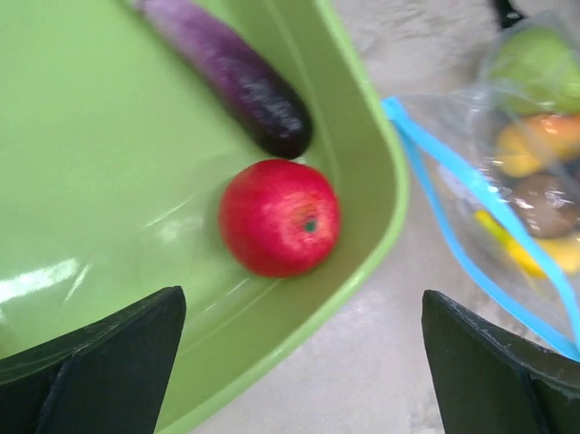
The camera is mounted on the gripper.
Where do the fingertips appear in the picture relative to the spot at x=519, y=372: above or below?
Above.

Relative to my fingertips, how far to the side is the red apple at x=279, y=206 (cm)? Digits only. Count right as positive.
-1.7

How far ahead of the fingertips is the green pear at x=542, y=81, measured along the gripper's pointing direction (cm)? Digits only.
23.8

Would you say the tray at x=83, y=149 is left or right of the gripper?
left

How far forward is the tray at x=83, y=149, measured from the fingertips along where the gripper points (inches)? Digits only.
5.1

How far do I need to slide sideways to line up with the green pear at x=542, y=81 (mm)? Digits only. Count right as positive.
191

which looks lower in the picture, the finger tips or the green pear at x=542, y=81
The finger tips.

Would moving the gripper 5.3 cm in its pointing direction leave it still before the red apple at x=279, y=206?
Yep.

